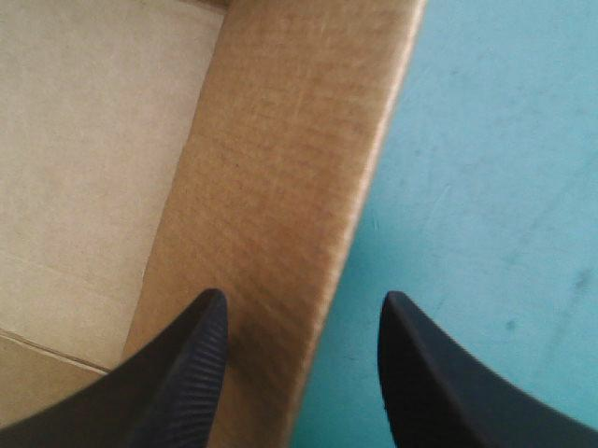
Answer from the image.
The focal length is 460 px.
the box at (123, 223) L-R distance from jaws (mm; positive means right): -81
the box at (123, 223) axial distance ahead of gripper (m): 0.092
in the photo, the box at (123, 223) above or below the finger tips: above
